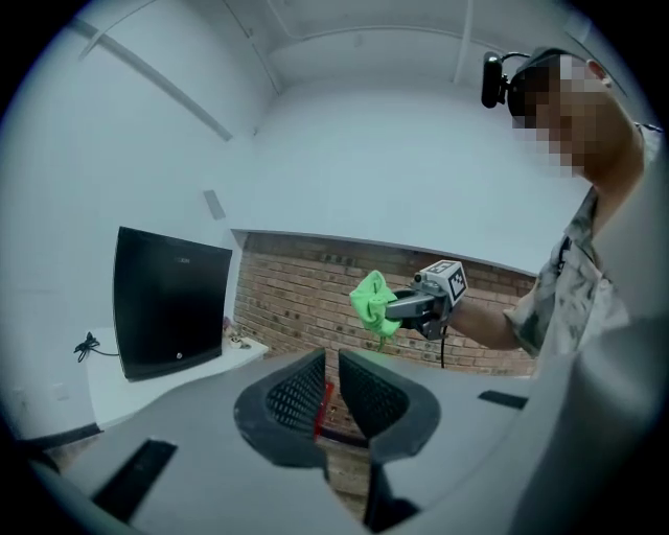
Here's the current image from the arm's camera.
farther item, point 383,313 vs point 229,336 - Point 229,336.
straight-line distance point 205,213 to point 300,398 - 136 cm.
estimated depth of point 249,184 - 103 cm.
true distance point 229,336 to point 344,332 - 65 cm.
